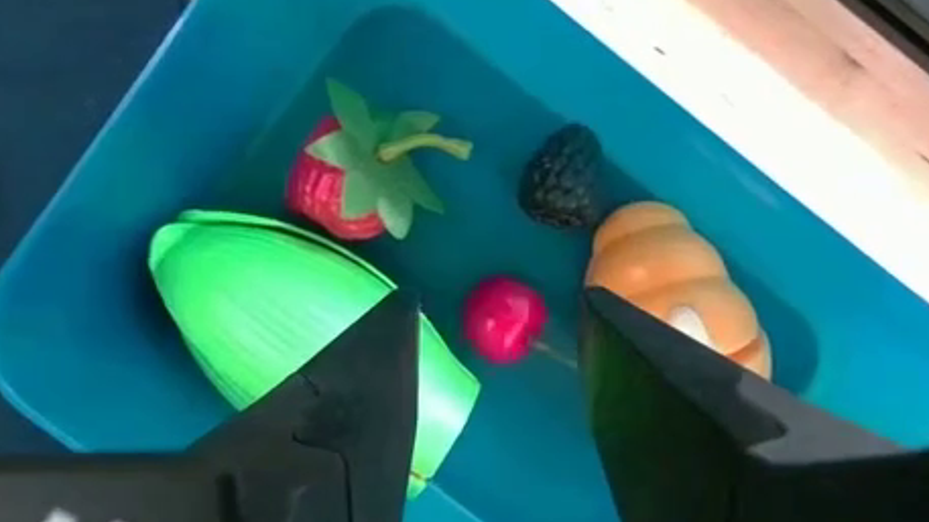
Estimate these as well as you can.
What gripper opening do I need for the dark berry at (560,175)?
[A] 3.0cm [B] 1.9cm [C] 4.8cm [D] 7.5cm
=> B
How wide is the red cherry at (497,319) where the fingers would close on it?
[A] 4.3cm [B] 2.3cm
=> B
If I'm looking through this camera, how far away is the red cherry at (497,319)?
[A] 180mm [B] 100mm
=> A
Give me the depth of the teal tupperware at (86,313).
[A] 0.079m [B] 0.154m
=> B
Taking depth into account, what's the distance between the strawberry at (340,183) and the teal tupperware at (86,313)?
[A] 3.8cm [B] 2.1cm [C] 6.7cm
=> C
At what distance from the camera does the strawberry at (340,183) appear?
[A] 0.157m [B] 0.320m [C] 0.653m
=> A
